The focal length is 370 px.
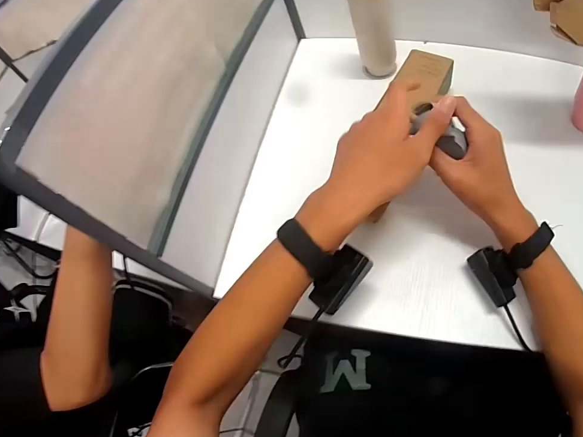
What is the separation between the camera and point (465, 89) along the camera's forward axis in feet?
1.596

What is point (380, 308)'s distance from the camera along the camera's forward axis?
1.330 feet

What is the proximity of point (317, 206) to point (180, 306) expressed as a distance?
1.741 ft

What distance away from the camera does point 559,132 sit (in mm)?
429

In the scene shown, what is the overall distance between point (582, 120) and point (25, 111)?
2.125 ft

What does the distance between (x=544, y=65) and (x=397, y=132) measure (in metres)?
0.399

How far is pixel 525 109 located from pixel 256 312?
47.2cm

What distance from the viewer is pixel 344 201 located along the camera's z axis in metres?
0.314

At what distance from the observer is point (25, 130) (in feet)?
0.655

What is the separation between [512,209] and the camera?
32.9 cm

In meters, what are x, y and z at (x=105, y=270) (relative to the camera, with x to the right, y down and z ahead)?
(-0.191, 0.053, 0.342)

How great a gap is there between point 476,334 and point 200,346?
0.987 feet

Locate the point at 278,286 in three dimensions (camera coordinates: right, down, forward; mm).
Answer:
(-12, 57, 307)

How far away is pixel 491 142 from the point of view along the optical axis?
333 mm

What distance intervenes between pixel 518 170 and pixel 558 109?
138 mm

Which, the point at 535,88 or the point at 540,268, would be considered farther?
the point at 535,88

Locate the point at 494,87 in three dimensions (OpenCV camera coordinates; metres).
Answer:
(0.304, -0.201, 0.473)

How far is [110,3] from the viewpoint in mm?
239

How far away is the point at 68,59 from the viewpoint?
0.220m
